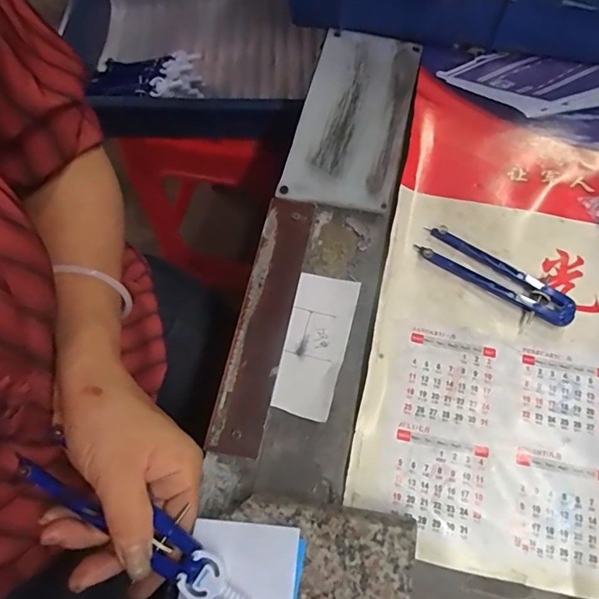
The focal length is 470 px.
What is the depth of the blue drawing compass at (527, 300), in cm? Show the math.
Opposite edges: (428, 234), (576, 313)
Real span ≈ 13.0 cm
Span in pixels = sqrt((576 - 428)^2 + (313 - 234)^2) = 168 px
Depth = focal length * real span / span in pixels = 470 * 13.0 / 168 = 36.4 cm
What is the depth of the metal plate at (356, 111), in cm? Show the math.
Opposite edges: (366, 34), (332, 206)
Real span ≈ 15.8 cm
Span in pixels = sqrt((366 - 332)^2 + (206 - 34)^2) = 175 px
Depth = focal length * real span / span in pixels = 470 * 15.8 / 175 = 42.4 cm
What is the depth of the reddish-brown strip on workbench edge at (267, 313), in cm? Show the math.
Opposite edges: (292, 201), (228, 456)
Real span ≈ 19.7 cm
Span in pixels = sqrt((292 - 228)^2 + (456 - 201)^2) = 263 px
Depth = focal length * real span / span in pixels = 470 * 19.7 / 263 = 35.2 cm
